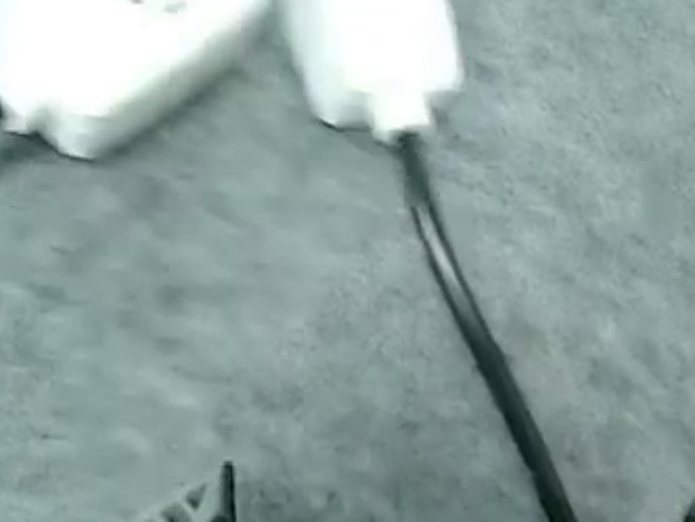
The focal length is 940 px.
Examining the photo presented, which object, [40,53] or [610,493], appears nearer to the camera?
[40,53]

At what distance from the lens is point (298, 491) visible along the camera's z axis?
0.17m

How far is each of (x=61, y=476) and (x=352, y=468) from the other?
0.05 meters

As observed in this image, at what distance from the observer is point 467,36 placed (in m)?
0.23

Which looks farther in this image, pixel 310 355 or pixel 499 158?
pixel 499 158

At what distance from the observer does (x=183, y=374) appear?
6.55 inches

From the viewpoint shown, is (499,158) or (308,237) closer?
(308,237)

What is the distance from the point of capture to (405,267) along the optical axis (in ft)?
0.64

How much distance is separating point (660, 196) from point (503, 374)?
73 mm

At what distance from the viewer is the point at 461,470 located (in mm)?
180

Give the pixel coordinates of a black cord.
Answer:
[511,414]

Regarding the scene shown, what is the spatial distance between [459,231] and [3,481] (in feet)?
0.34

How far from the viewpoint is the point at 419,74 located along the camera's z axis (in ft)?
0.63

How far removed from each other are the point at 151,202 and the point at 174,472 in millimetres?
51

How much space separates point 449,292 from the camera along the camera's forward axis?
19.1cm

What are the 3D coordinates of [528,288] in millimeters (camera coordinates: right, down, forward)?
(39, 6, 204)

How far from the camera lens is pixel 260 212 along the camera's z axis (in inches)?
7.30

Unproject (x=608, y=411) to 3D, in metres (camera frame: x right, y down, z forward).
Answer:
(0.055, 0.032, 0.199)
